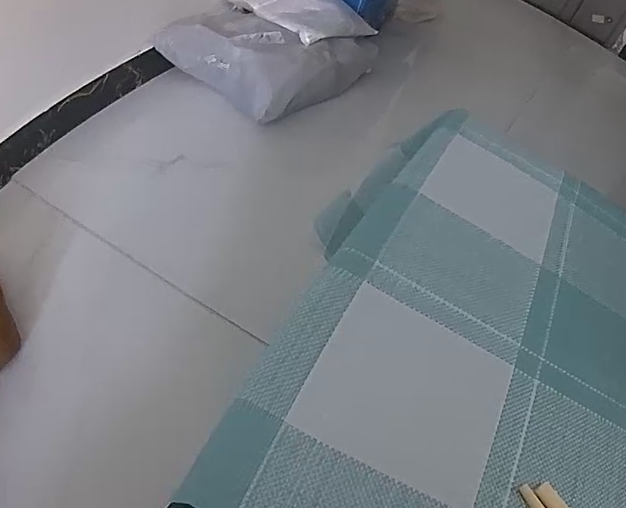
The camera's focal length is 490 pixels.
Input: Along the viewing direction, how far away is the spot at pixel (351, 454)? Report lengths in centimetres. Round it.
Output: 16 cm
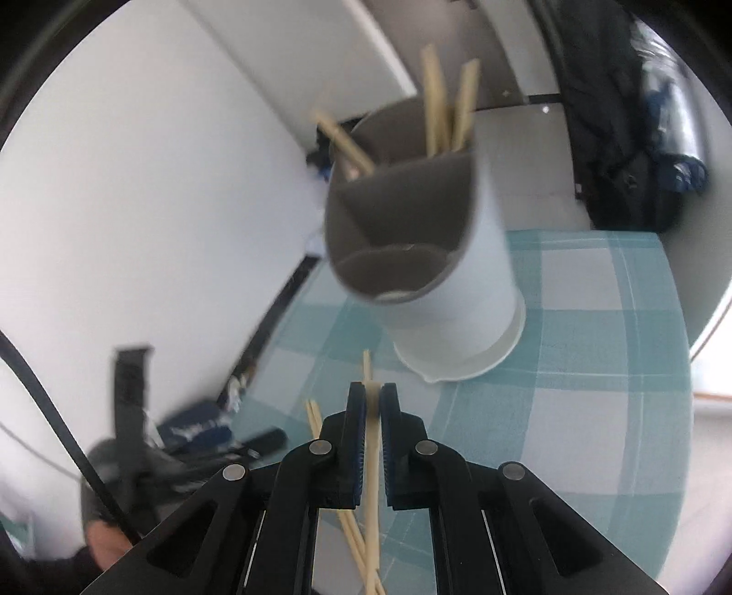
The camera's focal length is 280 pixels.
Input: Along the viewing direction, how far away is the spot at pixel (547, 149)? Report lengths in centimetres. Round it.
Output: 100 cm
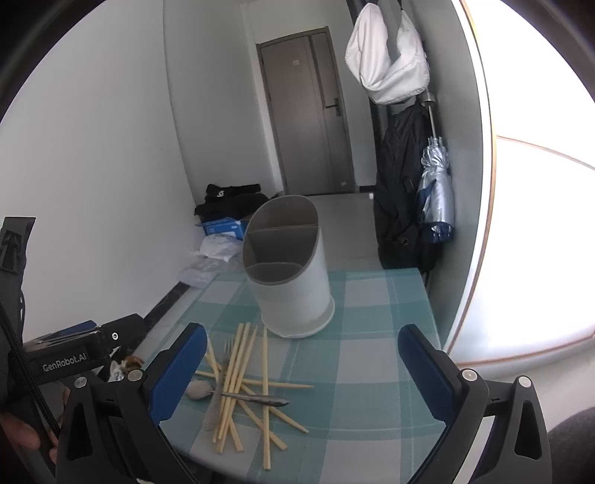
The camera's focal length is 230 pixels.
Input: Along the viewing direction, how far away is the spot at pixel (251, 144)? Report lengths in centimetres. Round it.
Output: 202 cm
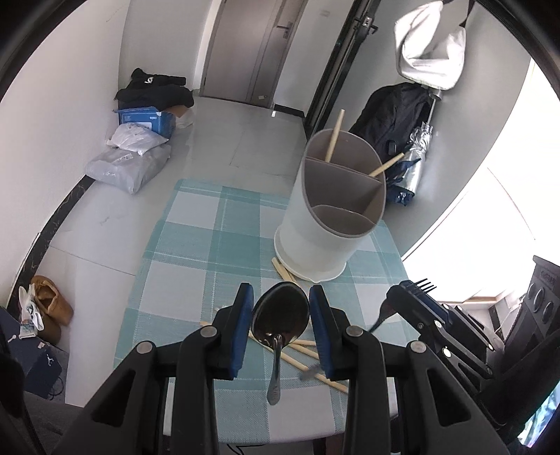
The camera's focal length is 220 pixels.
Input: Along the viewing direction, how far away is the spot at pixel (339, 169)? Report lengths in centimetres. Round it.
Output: 24 cm
